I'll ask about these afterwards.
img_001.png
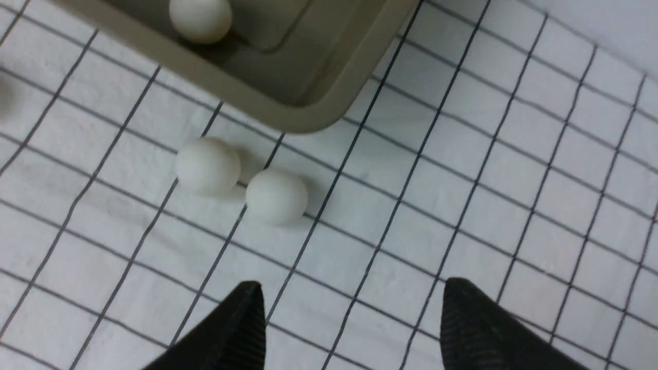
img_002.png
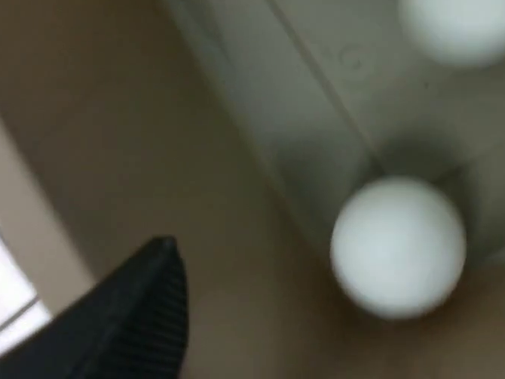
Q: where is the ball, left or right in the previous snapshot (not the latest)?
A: left
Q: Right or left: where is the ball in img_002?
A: right
